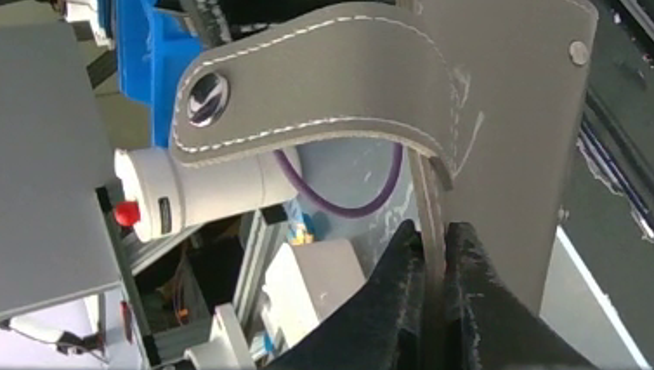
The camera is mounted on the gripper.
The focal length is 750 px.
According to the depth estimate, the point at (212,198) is 74.0 centimetres from the camera.
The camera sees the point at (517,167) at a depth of 17.1 centimetres.
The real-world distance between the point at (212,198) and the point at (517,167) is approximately 58.8 centimetres.
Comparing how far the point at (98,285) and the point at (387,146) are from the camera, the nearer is the point at (387,146).
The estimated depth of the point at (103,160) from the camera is 261.2 centimetres.
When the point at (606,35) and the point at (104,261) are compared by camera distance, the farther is the point at (104,261).
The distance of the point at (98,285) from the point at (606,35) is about 225.2 centimetres.
